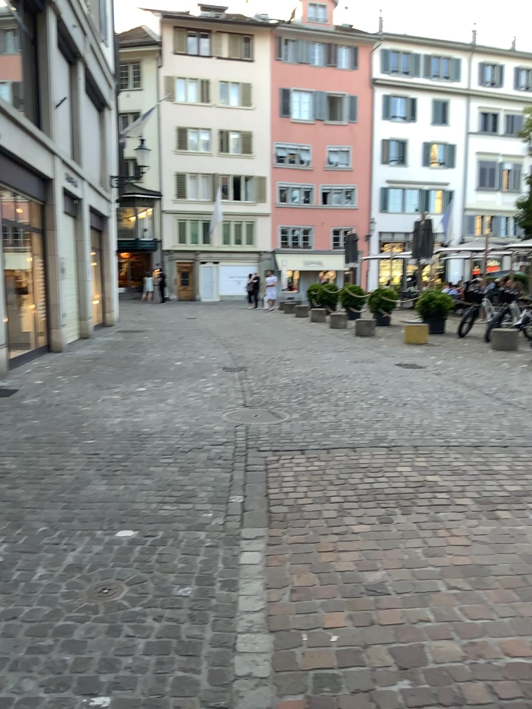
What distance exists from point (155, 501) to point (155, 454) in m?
1.00

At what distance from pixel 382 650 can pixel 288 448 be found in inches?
105

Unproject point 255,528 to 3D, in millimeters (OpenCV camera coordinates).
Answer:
(-54, 993, 3201)

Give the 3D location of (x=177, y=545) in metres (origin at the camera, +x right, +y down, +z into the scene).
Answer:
(-0.44, 1.01, 2.98)

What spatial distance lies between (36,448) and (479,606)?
347 cm

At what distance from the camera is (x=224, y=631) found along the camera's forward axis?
2.26 metres

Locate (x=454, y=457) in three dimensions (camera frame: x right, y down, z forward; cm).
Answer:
(140, 81, 434)

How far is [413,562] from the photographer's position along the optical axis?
273 cm

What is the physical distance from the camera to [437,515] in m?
3.26

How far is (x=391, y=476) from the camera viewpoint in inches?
156

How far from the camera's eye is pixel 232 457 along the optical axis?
4555mm

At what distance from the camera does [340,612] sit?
2.36 m

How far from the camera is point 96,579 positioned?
8.61 feet

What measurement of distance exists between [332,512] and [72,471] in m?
1.87

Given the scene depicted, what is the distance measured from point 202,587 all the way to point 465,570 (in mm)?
1176

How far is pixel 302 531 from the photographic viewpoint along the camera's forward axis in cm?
314

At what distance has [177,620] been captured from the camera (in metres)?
2.32
